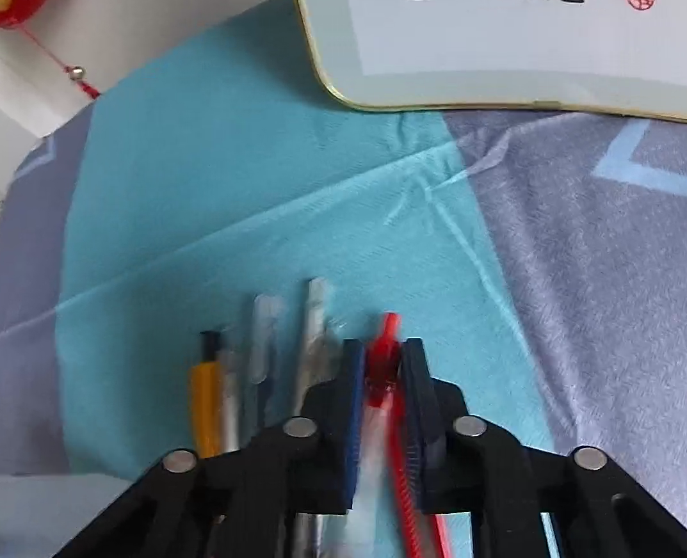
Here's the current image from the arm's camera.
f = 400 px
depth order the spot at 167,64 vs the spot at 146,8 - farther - The spot at 146,8.
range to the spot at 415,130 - 15.4 cm.
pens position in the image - 263,356
